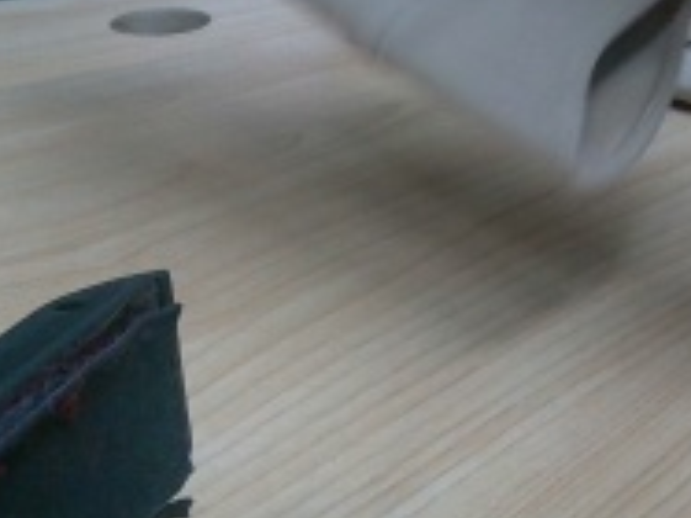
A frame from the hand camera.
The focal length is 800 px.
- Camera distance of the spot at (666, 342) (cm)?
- Approx. 20.3 cm.
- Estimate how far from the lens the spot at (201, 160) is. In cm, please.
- Approx. 30.7 cm.
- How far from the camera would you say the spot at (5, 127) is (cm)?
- Approx. 33.6 cm.
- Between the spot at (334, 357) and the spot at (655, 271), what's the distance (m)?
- Approx. 0.101 m.
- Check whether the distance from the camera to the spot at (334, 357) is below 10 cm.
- No.
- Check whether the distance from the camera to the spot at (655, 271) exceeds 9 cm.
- Yes.
